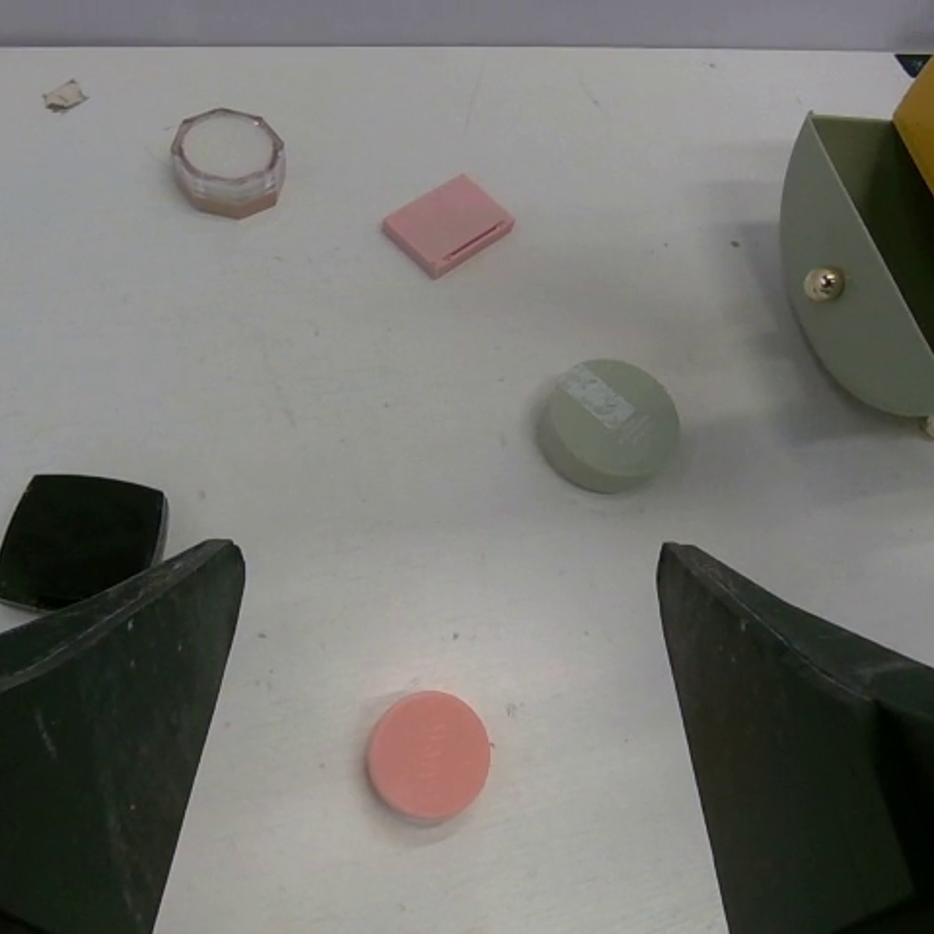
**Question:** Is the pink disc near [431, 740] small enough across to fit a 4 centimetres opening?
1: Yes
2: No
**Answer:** 2

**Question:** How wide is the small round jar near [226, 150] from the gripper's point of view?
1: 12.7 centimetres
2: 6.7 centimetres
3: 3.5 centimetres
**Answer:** 2

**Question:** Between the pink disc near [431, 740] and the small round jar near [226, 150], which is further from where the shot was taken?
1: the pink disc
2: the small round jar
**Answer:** 2

